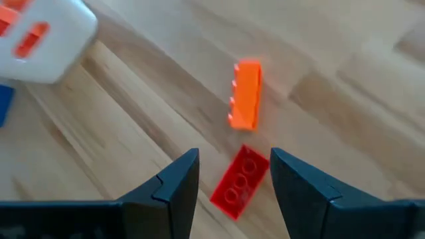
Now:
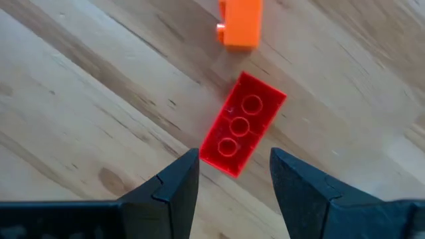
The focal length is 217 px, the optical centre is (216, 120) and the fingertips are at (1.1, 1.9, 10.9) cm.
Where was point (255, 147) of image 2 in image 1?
[250, 198]
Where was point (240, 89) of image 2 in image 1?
[240, 155]
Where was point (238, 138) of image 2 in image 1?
[238, 190]
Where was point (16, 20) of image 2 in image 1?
[116, 101]
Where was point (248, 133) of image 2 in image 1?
[245, 187]
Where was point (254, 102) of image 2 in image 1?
[251, 165]
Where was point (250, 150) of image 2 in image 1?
[247, 200]
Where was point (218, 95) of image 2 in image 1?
[229, 159]
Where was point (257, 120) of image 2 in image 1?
[252, 178]
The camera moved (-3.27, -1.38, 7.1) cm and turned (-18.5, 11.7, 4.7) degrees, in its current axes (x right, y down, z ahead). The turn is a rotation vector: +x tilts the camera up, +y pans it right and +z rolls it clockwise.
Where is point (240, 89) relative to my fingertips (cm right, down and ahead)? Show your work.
Same point in image 1: (240, 155)
Lens distortion: small
Without the rotation = (240, 155) rotated by (18.5, -11.7, -4.7) degrees = (195, 84)
Shift in x = 195 - 240 = -45 px
Pixels from centre = 195 - 216 = -21 px
Depth = (focal length * move right - pixels from centre * move ahead) / shift = (217 * (-3.27) - (-21) * 7.1) / (-45) = (-709.59 - (-149.1)) / (-45) = -560.49 / (-45) = 12.5 cm
Right of the camera = (x - centre x) * depth / focal length = (240 - 216) * 12.5 / 217 = 1.4 cm
Down from the camera = (y - centre y) * depth / focal length = (89 - 120) * 12.5 / 217 = -1.8 cm
Offset = (right, down, depth) - fingertips = (1.4, -1.8, 12.5) - (1.1, 1.9, 10.9) = (0.3, -3.7, 1.6) cm
Is that point where the fingertips would close? no
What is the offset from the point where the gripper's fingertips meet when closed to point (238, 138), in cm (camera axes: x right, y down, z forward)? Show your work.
Same point in image 1: (238, 190)
Lens distortion: small
Without the rotation = (238, 190) rotated by (18.5, -11.7, -4.7) degrees = (196, 117)
Shift in x = 196 - 238 = -42 px
Pixels from centre = 196 - 216 = -20 px
Depth = (focal length * move right - pixels from centre * move ahead) / shift = (217 * (-3.27) - (-20) * 7.1) / (-42) = (-709.59 - (-142)) / (-42) = -567.59 / (-42) = 13.5 cm
Right of the camera = (x - centre x) * depth / focal length = (238 - 216) * 13.5 / 217 = 1.4 cm
Down from the camera = (y - centre y) * depth / focal length = (138 - 120) * 13.5 / 217 = 1.1 cm
Offset = (right, down, depth) - fingertips = (1.4, 1.1, 13.5) - (1.1, 1.9, 10.9) = (0.3, -0.8, 2.6) cm
Is that point where the fingertips would close? no
